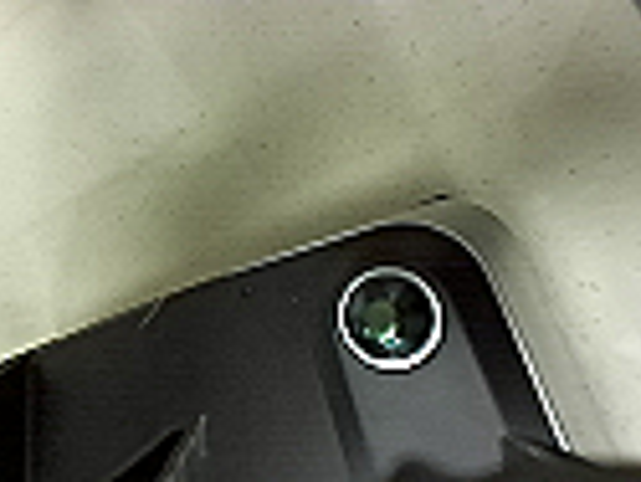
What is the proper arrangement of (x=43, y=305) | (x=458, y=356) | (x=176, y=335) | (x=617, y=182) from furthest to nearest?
(x=43, y=305) > (x=617, y=182) > (x=176, y=335) > (x=458, y=356)

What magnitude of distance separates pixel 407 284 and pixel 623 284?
12.54 inches

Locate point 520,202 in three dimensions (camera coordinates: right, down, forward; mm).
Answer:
(200, -39, 487)

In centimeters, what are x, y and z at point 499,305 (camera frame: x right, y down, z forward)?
(8.3, 3.0, 22.5)

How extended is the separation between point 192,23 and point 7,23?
15.22 inches

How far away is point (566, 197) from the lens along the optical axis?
0.47 meters

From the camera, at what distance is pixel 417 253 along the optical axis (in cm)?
23.9

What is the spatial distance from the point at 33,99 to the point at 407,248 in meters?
0.76

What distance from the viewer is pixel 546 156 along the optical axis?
481mm

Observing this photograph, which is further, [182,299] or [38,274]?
[38,274]

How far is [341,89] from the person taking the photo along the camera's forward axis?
568 mm

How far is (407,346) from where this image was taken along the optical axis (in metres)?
0.23

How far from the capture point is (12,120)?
75.6 centimetres

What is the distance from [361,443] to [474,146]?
14.39 inches

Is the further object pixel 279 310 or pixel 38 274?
pixel 38 274

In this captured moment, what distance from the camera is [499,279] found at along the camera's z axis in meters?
0.23

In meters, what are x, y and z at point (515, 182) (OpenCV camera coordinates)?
(0.197, -0.060, 0.490)

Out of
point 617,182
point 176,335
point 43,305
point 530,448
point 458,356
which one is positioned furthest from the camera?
point 43,305

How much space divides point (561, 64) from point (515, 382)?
387mm

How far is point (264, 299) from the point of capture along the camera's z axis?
0.878 ft

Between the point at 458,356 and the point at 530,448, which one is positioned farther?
the point at 458,356

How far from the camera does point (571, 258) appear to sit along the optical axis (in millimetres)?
467

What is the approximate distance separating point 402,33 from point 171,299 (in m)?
0.42
